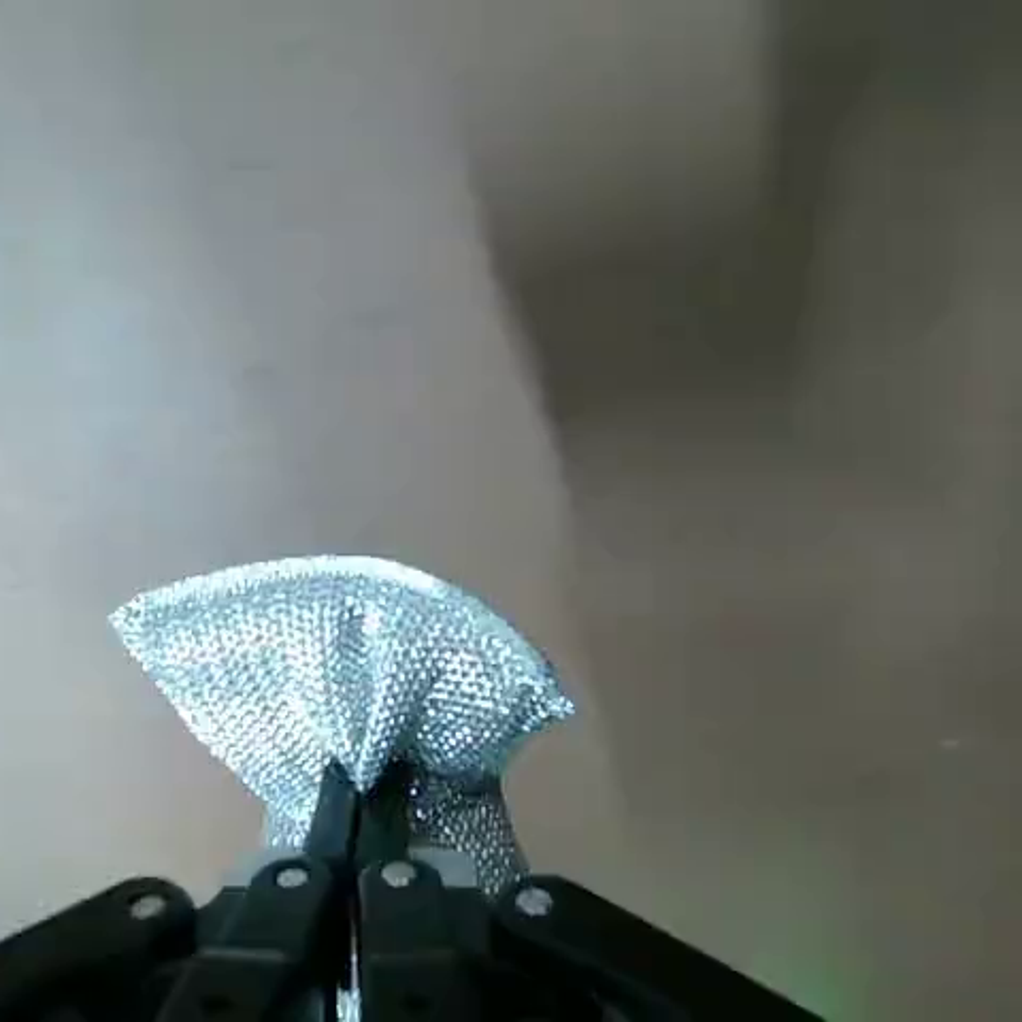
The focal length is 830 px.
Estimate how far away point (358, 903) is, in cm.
11.0
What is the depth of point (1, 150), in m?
0.206
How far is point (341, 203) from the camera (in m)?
0.205
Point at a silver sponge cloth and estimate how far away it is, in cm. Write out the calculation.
Pixel: (297, 665)
Opposite edges: (141, 662), (517, 743)
Size in the image = √((517 − 141)² + (743 − 662)²) = 385 px
True size ≈ 7.3 cm
Depth = focal length × true size ÷ size in the image = 830 × 7.3 ÷ 385 = 15.7 cm
